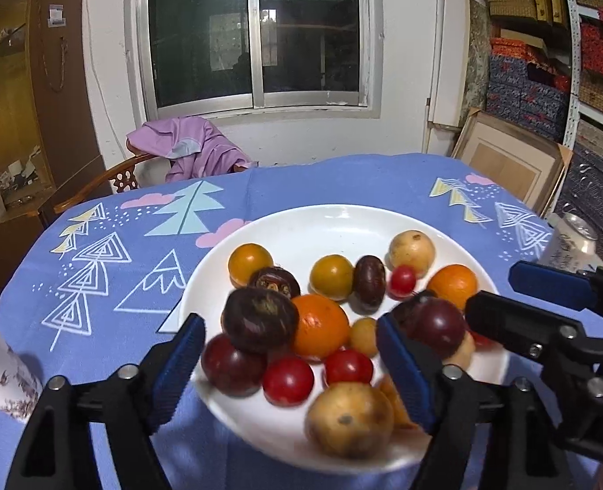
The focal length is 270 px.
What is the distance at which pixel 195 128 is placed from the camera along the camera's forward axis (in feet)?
2.751

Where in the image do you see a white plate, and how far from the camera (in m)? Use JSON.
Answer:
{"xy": [338, 222], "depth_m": 0.289}

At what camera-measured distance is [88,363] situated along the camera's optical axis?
6.40 inches

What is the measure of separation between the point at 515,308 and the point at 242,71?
4.499 ft

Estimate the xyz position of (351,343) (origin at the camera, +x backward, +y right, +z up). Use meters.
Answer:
(-0.170, 0.033, -0.066)

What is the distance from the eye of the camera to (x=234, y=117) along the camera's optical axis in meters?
1.129

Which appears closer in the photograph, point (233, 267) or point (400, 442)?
point (400, 442)

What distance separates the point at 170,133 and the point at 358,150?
2.901 ft

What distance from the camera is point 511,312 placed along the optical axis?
0.255 feet

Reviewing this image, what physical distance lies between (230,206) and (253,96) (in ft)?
3.426

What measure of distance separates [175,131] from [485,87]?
1.604 metres

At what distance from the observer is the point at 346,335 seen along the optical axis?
0.545 feet

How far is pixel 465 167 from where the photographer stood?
0.483 metres

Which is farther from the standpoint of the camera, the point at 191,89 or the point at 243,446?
the point at 191,89

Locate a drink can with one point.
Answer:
(572,244)

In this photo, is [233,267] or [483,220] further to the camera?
[483,220]

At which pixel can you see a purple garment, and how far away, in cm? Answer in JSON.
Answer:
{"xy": [193, 147], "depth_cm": 83.9}

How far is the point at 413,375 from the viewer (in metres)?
0.074

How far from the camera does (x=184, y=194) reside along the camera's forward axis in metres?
0.385

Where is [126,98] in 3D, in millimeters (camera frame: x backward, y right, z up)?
(-905, -780, 669)
